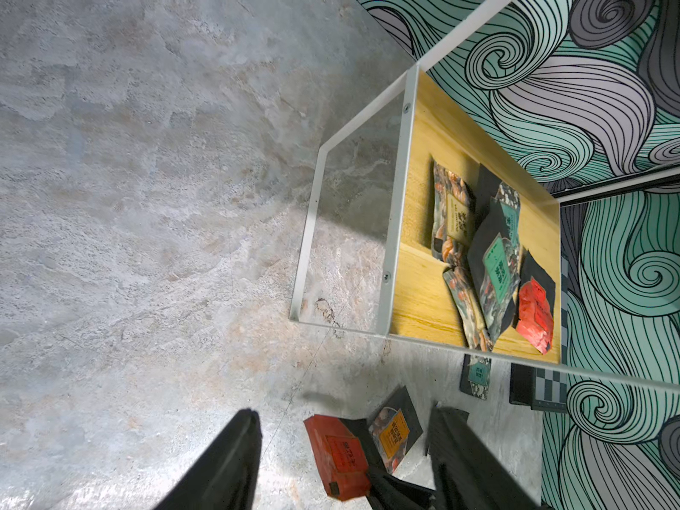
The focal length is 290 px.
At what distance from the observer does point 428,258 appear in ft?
0.703

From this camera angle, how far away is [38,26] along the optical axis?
0.229m

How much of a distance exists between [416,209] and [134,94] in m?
0.264

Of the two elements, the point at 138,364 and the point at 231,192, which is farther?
the point at 231,192

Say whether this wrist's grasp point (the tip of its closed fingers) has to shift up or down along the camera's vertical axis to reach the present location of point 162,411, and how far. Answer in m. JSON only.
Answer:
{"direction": "down", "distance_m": 0.074}

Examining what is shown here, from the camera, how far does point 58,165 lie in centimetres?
22.6

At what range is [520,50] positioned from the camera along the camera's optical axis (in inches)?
19.04

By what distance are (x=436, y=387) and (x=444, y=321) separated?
0.282 metres

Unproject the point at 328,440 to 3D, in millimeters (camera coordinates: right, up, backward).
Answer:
(-12, -179, -290)

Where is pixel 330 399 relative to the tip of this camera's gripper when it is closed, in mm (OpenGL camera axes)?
(-14, -109, -243)

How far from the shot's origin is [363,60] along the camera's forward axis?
1.390ft

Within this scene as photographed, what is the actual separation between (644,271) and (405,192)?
30.90 inches

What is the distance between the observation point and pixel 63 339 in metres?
0.219

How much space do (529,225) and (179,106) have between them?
1.269 feet

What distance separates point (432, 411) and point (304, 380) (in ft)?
0.764

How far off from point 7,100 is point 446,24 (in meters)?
0.542

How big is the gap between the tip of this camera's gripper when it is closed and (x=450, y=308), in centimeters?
15.5

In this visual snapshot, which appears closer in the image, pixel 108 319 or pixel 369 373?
pixel 108 319

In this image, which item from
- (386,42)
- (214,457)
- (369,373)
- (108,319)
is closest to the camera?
(214,457)

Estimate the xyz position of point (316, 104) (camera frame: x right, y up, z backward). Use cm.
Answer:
(-3.0, 17.9, -36.8)

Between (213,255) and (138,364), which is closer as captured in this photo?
(138,364)

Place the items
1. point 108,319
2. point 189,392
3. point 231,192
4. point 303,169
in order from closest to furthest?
point 108,319
point 189,392
point 231,192
point 303,169

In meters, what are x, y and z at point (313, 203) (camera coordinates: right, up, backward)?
(-0.031, 0.058, -0.350)

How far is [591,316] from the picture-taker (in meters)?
0.690

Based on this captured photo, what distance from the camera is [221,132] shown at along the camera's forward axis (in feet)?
0.977

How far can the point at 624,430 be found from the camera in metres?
0.594

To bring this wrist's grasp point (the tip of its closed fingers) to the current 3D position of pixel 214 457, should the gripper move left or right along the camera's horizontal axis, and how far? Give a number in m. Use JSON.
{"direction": "left", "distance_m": 0.034}
